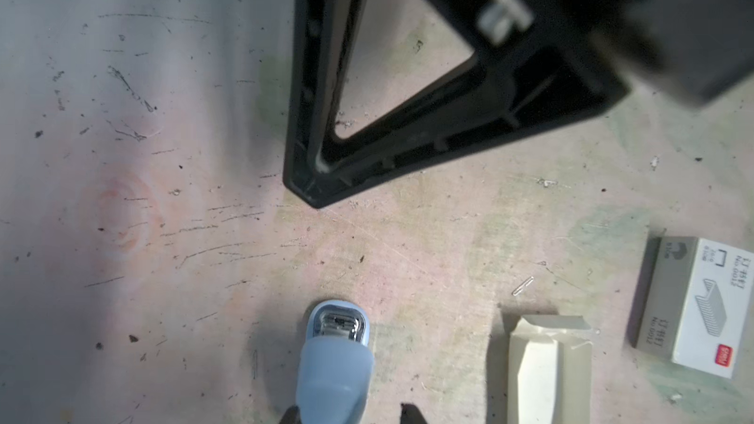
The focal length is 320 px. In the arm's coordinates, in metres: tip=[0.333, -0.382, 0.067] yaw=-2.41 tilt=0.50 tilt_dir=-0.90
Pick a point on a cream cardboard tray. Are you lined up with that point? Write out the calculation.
Cream cardboard tray: at (546, 398)
Spot straight below the gripper: (342, 356)
Gap right in the picture ≈ 0.099 m
Gap up in the picture ≈ -0.020 m
Picture right, in the arm's axes = (cos(yaw), sin(yaw)) = (cos(-2.41), sin(-2.41)) = (-0.744, -0.668)
Picture up, in the arm's axes = (-sin(yaw), cos(yaw)) = (0.668, -0.744)
Move = gap right × picture right + gap up × picture up = 0.099 × (-0.744, -0.668) + (-0.020) × (0.668, -0.744) = (-0.087, -0.051) m
New position = tip + move = (0.333, -0.382) + (-0.087, -0.051) = (0.246, -0.433) m
Distance to move = √((-0.087)² + (-0.051)²) = 0.101 m
Lined up (within 0.02 m)? 0.101 ≥ 0.02, so no
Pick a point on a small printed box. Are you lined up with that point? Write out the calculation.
Small printed box: at (697, 305)
Spot straight below the gripper: (342, 356)
Gap right in the picture ≈ 0.159 m
Gap up in the picture ≈ 0.024 m
Picture right, in the arm's axes = (cos(yaw), sin(yaw)) = (cos(-2.41), sin(-2.41)) = (-0.744, -0.668)
Picture up, in the arm's axes = (-sin(yaw), cos(yaw)) = (0.668, -0.744)
Move = gap right × picture right + gap up × picture up = 0.159 × (-0.744, -0.668) + 0.024 × (0.668, -0.744) = (-0.102, -0.124) m
New position = tip + move = (0.333, -0.382) + (-0.102, -0.124) = (0.231, -0.506) m
Distance to move = √((-0.102)² + (-0.124)²) = 0.161 m
Lined up (within 0.02 m)? 0.161 ≥ 0.02, so no
